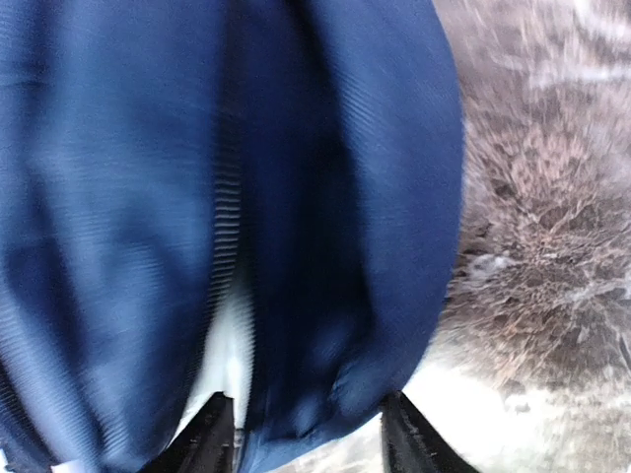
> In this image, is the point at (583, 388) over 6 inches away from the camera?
No.
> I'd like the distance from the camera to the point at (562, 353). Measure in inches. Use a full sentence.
The distance between the lens and the point at (562, 353) is 3.7 inches.
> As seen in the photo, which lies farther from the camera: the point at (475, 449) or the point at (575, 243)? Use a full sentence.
Looking at the point at (475, 449) and the point at (575, 243), the one further back is the point at (475, 449).
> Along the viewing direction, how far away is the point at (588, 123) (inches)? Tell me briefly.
The depth of the point at (588, 123) is 3.4 inches.
